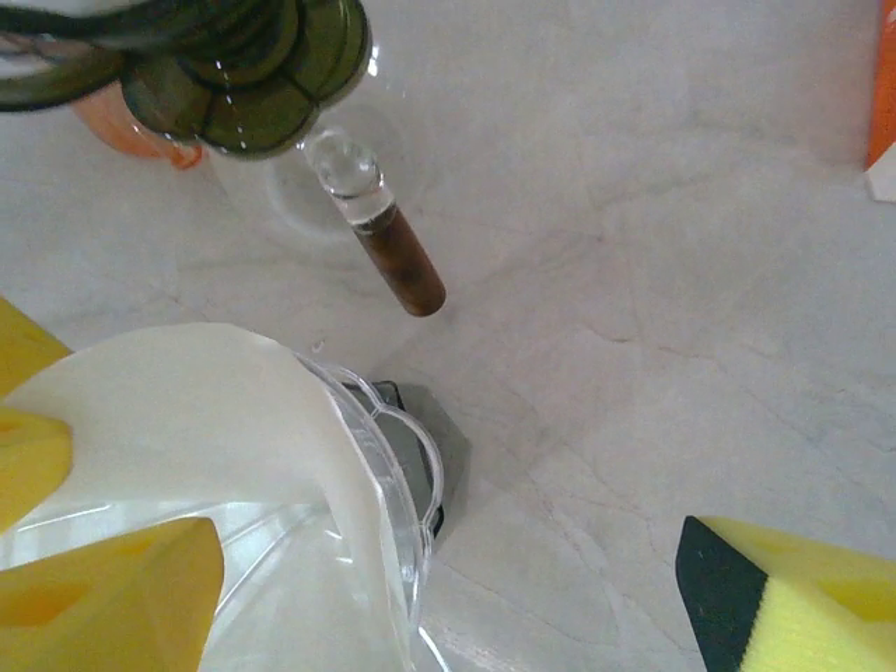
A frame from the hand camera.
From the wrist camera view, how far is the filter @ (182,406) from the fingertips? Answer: 7.7 cm
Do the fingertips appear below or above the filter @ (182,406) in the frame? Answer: below
